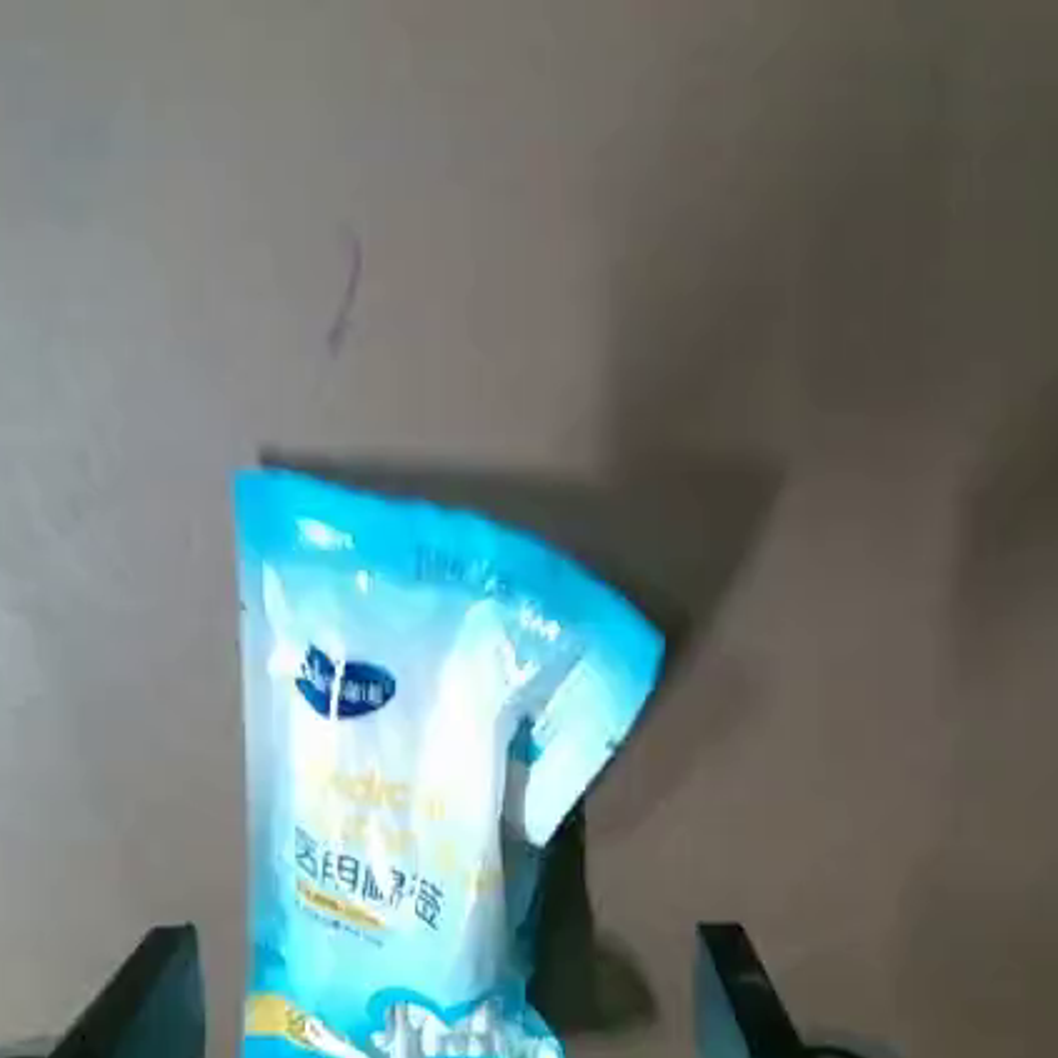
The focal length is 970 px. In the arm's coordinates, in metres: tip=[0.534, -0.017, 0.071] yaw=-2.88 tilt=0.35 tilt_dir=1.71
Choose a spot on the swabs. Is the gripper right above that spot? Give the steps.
Swabs: pixel (421, 801)
Going straight down, the gripper lands at: (479, 756)
Error right in the image ~ -0.013 m
Error up in the image ~ -0.013 m
Image right, in the arm's axes = (cos(yaw), sin(yaw)) = (cos(-2.88), sin(-2.88)) = (-0.966, -0.259)
Image up, in the arm's axes = (-sin(yaw), cos(yaw)) = (0.259, -0.966)
Move = error right * image right + error up * image up = -0.013 * (-0.966, -0.259) + (-0.013) * (0.259, -0.966) = (0.009, 0.016) m
Target = tip + move = (0.534, -0.017) + (0.009, 0.016) = (0.543, -0.001) m
Distance to move = sqrt(0.009**2 + 0.016**2) = 0.018 m
Lined up (within 0.02 m)? 0.018 < 0.02, so yes
